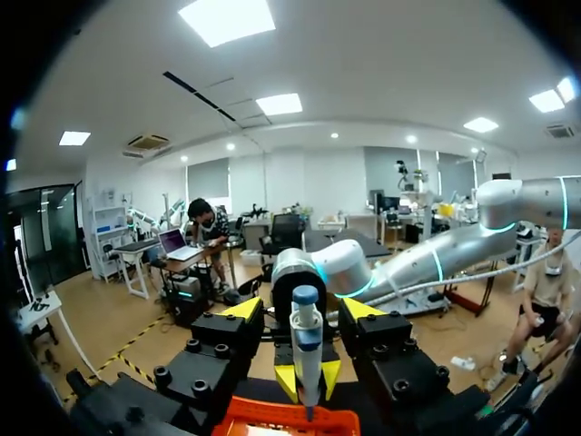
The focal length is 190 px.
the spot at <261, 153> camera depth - 4.88m.
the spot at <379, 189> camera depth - 4.78m.
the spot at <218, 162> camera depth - 5.00m.
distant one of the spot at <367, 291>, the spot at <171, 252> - The spot at <171, 252>.
